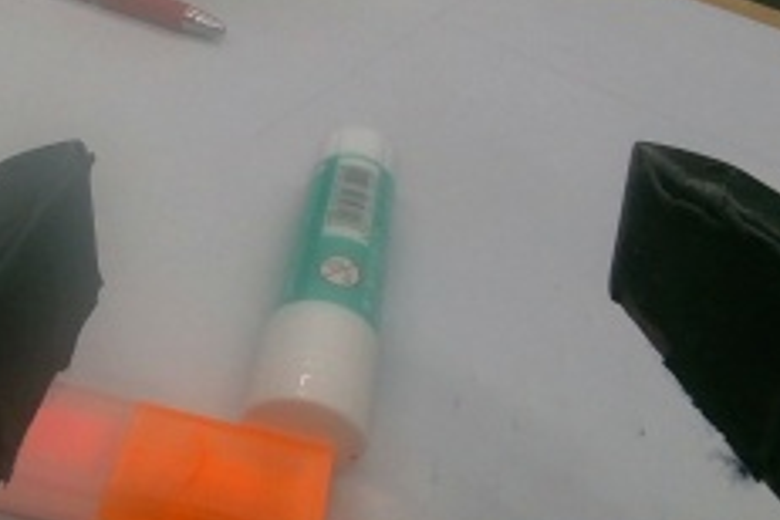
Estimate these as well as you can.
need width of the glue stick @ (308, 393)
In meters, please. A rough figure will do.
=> Approximately 0.02 m.
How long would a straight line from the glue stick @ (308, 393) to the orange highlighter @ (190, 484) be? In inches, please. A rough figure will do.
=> They're about 1 in apart.
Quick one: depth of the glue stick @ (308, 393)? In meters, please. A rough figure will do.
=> Maybe 0.14 m.
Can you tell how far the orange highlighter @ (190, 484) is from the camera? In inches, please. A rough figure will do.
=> 5 in or so.
